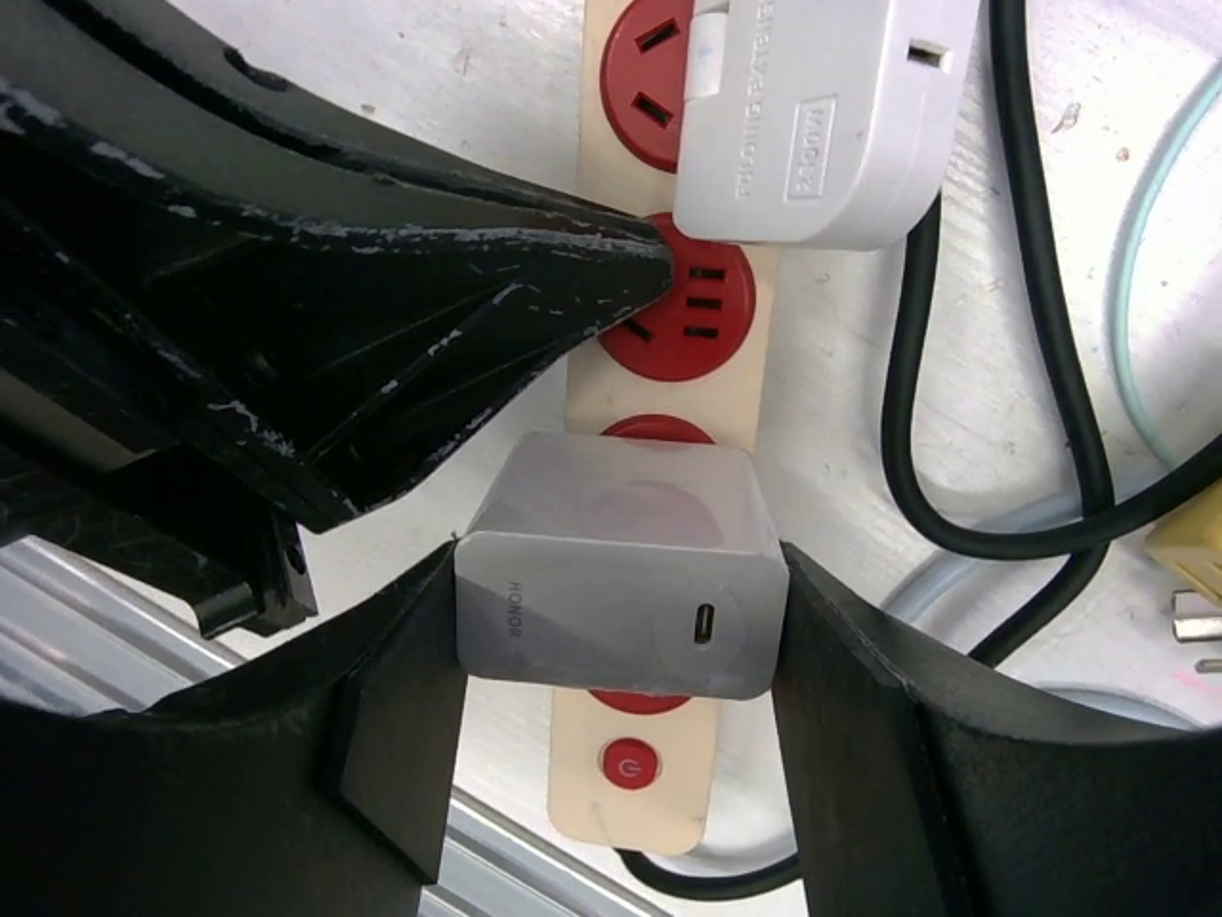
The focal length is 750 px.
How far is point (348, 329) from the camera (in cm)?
11.6
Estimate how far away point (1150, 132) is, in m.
0.17
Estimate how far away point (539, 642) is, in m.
0.13
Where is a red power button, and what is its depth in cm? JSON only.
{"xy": [631, 763], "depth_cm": 20.2}
